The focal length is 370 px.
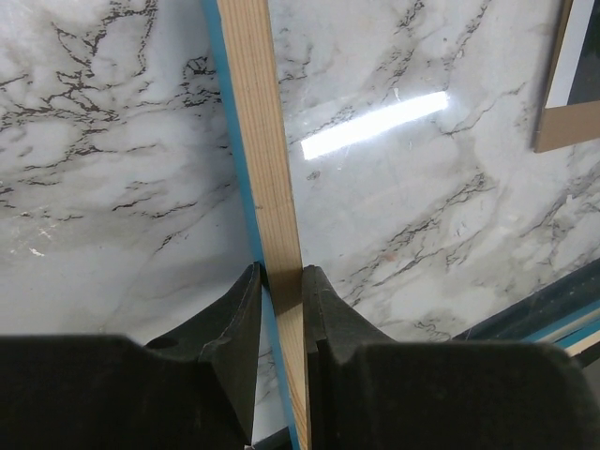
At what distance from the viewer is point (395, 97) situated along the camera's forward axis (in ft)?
0.527

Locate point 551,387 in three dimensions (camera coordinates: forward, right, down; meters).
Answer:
(0.031, 0.021, 0.013)

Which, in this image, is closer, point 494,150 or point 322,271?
point 322,271

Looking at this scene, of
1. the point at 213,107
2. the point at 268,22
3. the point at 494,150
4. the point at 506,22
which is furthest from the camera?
the point at 494,150

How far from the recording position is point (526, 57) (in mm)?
180

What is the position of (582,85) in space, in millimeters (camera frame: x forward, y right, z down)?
(194, 150, -77)

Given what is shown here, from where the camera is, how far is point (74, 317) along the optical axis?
0.470 feet

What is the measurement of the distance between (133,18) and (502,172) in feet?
0.634

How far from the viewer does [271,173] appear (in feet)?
0.408

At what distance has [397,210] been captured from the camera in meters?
0.187

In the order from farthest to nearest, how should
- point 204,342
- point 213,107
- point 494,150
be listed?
point 494,150, point 213,107, point 204,342

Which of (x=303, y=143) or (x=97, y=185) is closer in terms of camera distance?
(x=97, y=185)

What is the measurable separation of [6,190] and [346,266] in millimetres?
142

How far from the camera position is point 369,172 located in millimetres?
171

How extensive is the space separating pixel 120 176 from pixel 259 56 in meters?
0.064

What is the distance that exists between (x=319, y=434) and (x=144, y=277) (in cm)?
10.7

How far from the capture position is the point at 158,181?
13.5 cm

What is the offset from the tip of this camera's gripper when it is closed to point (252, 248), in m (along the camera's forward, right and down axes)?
(0.007, -0.015, -0.010)

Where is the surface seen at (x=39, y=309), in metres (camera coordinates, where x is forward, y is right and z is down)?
(0.137, -0.099, 0.030)

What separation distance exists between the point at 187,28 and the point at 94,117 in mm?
42

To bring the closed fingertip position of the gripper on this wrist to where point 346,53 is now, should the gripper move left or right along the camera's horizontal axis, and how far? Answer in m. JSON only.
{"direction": "right", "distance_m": 0.024}

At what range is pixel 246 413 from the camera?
0.086 m

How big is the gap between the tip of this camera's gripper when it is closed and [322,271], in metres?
0.021

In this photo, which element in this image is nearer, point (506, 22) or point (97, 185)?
point (97, 185)

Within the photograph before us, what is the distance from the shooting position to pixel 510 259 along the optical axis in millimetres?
245

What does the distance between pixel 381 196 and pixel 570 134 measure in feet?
0.411

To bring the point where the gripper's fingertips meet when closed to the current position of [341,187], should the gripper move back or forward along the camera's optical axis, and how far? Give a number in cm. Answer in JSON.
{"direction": "forward", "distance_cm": 1.9}
